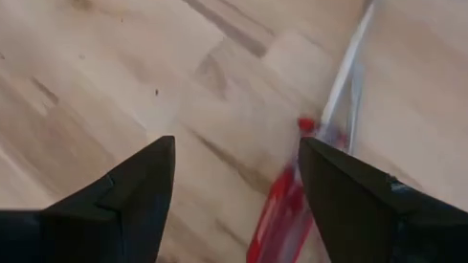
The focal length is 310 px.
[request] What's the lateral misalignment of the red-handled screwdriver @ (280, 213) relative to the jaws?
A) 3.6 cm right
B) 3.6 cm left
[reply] A) 3.6 cm right
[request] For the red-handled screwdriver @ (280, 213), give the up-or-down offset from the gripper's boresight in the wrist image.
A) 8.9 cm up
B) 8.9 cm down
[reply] B) 8.9 cm down
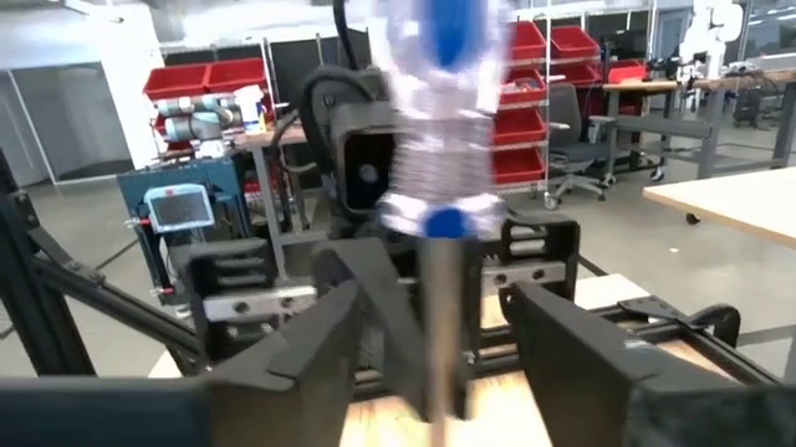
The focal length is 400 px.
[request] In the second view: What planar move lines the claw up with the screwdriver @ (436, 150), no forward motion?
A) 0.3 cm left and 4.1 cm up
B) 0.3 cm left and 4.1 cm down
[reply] A) 0.3 cm left and 4.1 cm up
